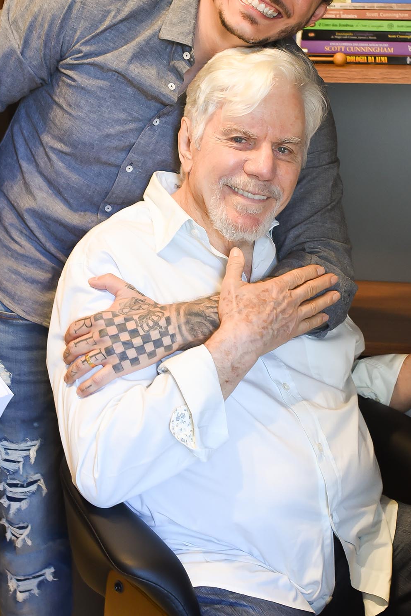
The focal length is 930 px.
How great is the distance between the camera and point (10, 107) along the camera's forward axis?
2.26 meters

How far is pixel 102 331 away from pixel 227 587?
0.43 meters

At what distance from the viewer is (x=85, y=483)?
139 centimetres

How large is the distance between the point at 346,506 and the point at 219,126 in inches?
26.0

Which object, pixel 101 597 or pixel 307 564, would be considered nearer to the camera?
pixel 307 564

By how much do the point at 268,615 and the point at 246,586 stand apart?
0.05 metres

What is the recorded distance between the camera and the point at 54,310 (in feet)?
4.99

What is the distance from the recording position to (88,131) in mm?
1700

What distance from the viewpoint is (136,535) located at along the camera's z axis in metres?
1.40

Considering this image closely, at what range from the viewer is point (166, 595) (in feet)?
4.45

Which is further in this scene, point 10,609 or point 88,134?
point 10,609

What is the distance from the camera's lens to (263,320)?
143 centimetres

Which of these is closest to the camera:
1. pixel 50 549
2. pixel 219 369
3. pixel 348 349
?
pixel 219 369

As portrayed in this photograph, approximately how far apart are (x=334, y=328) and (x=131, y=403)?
454 millimetres

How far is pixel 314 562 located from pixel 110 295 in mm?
530

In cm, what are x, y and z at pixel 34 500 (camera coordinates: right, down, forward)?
(-35, 39, 197)

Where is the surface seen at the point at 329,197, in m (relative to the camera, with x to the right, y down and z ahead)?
(0.24, -0.21, 1.77)

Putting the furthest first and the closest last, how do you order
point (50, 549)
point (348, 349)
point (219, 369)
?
point (50, 549), point (348, 349), point (219, 369)

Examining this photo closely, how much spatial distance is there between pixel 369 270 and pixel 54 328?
1.21 metres

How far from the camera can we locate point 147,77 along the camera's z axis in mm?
1679

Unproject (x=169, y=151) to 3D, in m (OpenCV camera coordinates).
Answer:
(-0.07, -0.29, 1.71)

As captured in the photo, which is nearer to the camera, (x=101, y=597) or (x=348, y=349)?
(x=348, y=349)

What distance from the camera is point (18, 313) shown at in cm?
182
